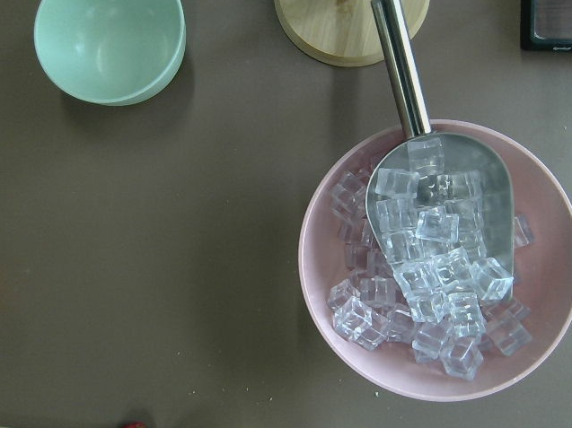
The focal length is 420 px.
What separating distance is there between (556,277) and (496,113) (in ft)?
0.547

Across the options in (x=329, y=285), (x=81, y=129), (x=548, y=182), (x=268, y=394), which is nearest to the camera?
(x=548, y=182)

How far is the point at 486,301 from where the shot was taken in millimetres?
303

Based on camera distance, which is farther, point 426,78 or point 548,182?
point 426,78

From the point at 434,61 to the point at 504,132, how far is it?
0.095 metres

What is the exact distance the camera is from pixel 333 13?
1.299 ft

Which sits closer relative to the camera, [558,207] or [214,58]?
[558,207]

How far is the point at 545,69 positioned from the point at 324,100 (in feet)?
0.693

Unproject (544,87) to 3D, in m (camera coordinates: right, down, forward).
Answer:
(0.245, -0.120, 0.391)

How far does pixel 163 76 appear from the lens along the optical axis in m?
0.359

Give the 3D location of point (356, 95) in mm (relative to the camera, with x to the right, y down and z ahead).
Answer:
(69, -115, 401)

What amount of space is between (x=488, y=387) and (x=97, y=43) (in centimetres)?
44.8

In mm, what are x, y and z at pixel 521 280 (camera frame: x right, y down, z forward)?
(193, 54, 339)

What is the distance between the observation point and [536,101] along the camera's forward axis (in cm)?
39.1

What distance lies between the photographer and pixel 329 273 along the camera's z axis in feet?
1.173

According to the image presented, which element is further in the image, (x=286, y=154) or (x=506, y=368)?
(x=286, y=154)

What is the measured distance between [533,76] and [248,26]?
279mm

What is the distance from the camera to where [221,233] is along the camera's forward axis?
402mm

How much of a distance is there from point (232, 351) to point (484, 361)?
0.218 meters

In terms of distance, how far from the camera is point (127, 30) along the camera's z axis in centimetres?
40.5

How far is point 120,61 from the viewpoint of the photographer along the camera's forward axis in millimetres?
407

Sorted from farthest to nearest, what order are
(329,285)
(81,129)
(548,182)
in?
(81,129) → (329,285) → (548,182)

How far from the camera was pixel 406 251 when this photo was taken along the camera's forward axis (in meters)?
0.305
